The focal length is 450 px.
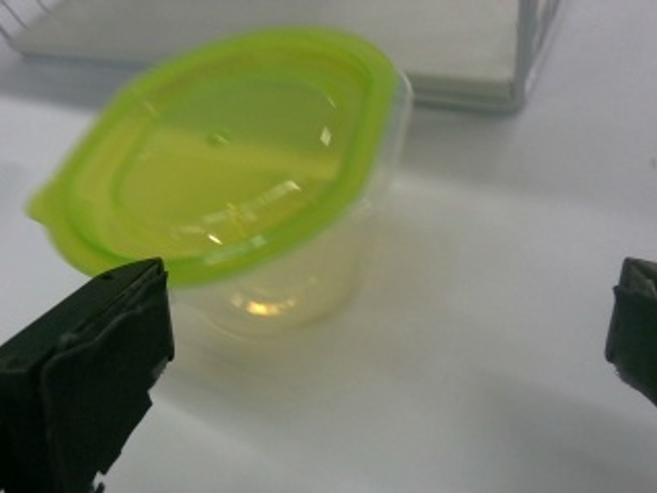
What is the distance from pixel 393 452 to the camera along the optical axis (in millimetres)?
128

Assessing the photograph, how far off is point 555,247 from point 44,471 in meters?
0.15

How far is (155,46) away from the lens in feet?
0.94

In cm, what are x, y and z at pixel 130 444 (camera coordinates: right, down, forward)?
(-6.7, 6.7, 15.3)

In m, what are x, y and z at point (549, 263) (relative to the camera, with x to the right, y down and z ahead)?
(0.074, 0.006, 0.147)

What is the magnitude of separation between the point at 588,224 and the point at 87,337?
152 mm

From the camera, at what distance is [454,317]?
146mm

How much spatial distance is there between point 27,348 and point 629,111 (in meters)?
0.21

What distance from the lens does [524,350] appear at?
5.26 inches

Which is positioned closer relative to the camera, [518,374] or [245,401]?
[518,374]

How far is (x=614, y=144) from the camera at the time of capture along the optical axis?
0.17 metres

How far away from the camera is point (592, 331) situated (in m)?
0.13

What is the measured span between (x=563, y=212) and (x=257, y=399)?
125 mm

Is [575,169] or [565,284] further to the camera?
[575,169]

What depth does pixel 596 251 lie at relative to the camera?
0.14m

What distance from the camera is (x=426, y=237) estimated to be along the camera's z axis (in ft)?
0.55

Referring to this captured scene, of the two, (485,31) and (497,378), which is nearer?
(497,378)

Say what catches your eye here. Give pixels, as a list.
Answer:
- lime green lid (233, 194)
